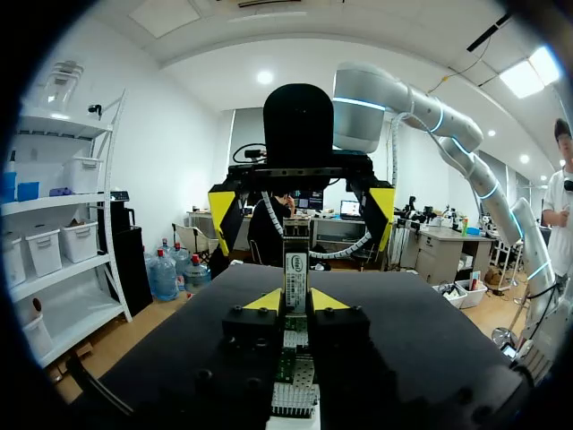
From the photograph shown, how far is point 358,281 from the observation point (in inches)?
21.70

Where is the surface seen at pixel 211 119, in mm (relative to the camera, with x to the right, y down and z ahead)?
(-1443, -1716, 2693)

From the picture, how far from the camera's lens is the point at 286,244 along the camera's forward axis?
107 mm

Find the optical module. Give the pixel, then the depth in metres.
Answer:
[295, 271], 0.107 metres

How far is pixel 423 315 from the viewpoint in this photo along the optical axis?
1.093 feet

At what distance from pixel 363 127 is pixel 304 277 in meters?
0.278

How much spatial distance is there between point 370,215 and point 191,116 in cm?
295.3

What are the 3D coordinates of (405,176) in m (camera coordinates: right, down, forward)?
(1.840, -0.723, 2.721)

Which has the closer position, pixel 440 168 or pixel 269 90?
pixel 269 90

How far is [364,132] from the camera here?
28.3cm

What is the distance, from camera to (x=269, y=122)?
0.527 ft

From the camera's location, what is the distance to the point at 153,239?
67.58 inches

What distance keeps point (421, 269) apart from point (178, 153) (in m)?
3.295

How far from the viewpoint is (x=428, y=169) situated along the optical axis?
2.634 metres

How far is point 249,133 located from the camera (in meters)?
2.973

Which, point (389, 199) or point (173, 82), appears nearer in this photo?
point (389, 199)

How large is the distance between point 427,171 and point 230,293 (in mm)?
3472

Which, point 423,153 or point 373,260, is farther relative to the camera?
point 423,153
